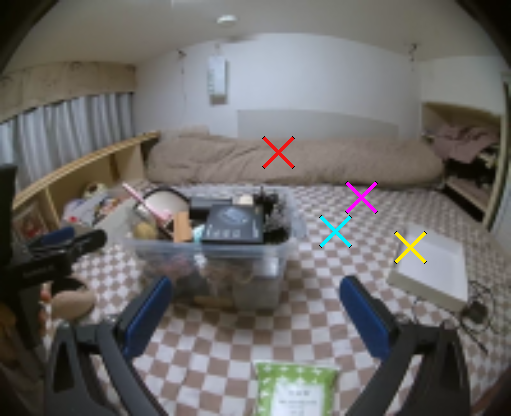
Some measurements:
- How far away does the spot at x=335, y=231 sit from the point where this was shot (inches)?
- 26.3 in
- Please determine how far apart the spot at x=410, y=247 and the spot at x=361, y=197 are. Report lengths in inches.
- 16.3 in
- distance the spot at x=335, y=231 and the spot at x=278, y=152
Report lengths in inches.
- 24.0 in
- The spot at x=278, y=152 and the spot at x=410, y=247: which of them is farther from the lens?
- the spot at x=278, y=152
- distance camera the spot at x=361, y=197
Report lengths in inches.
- 35.0 in
